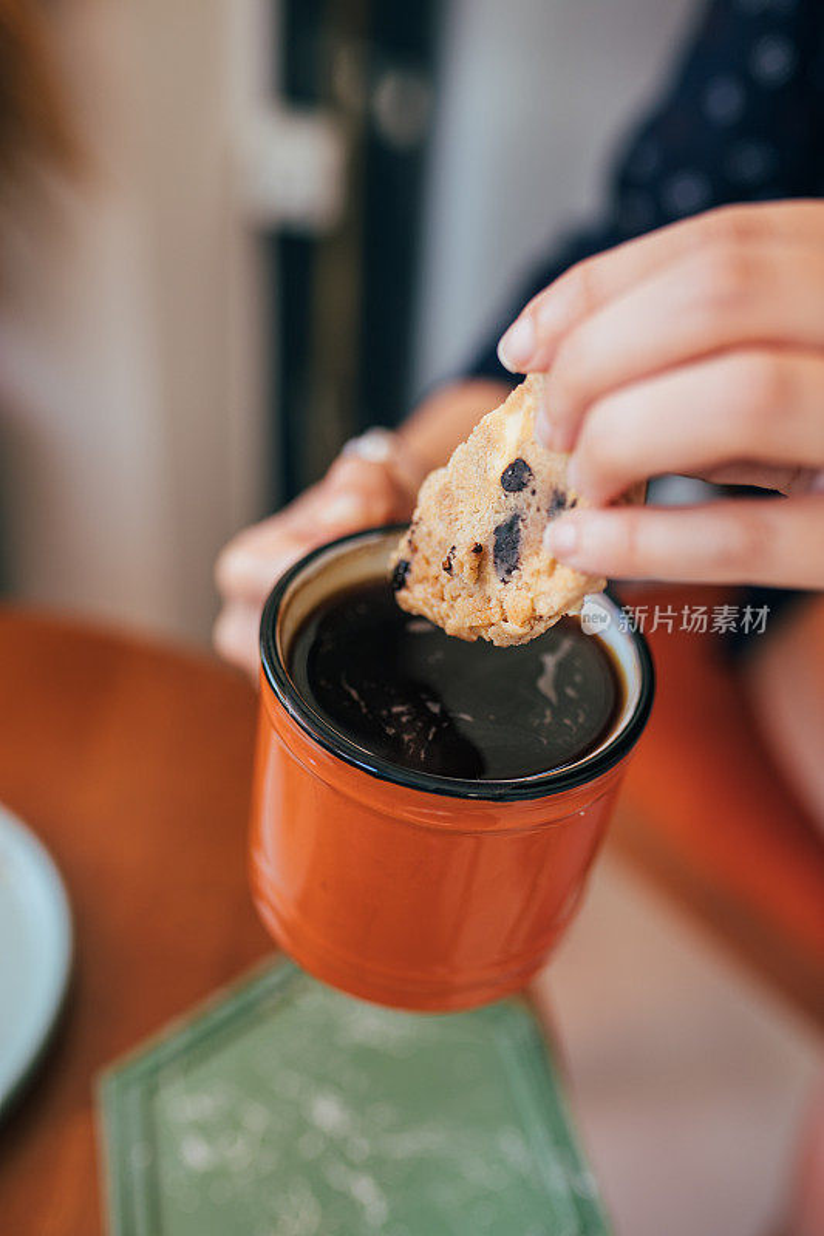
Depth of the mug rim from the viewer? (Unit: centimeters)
about 28.3 cm
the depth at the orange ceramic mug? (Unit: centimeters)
about 29.3 cm
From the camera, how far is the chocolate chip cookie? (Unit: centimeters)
about 29.2 cm
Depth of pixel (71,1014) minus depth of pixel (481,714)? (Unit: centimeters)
about 10.4 cm
